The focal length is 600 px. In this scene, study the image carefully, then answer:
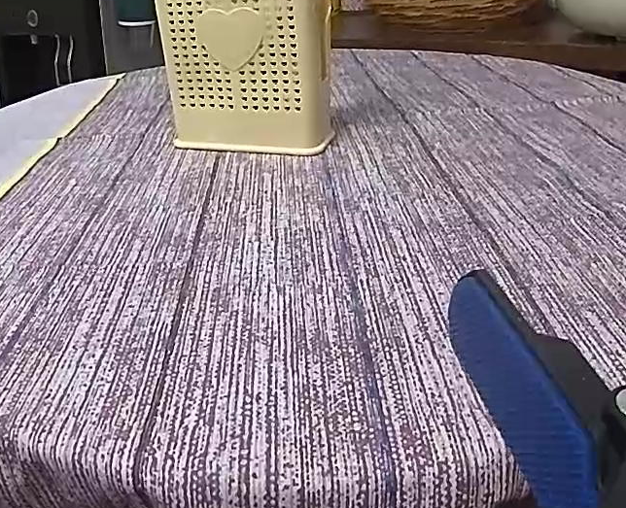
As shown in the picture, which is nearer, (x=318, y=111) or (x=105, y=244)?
(x=105, y=244)

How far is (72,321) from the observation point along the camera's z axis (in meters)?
0.27

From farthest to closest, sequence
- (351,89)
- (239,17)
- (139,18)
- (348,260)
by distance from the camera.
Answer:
(139,18) > (351,89) > (239,17) > (348,260)

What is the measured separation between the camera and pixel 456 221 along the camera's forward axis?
1.169 ft

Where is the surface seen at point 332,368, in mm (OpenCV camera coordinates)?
(9, 48, 246)

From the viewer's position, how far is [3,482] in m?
0.21

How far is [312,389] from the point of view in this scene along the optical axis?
23.4 centimetres

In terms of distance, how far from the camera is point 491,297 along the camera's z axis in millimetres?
112

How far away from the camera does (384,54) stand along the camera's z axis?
82.8 cm

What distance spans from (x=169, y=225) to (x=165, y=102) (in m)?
0.32

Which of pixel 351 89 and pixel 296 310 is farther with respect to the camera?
pixel 351 89

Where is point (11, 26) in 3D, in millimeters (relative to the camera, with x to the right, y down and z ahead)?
(-605, -441, 1028)

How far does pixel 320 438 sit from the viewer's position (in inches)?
8.29

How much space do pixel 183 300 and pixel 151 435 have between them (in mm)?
95

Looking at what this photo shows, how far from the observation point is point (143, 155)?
48.3 cm

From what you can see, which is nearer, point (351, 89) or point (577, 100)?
point (577, 100)

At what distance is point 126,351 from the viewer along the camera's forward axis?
0.26m

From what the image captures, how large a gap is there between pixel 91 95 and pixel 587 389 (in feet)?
2.32

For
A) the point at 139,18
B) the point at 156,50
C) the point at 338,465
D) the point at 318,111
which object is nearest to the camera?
the point at 338,465

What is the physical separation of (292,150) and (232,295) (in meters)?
0.21

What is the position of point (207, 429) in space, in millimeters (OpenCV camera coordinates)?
(-36, 67, 215)

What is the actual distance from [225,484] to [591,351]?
0.16m

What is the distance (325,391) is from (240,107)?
29.9 centimetres
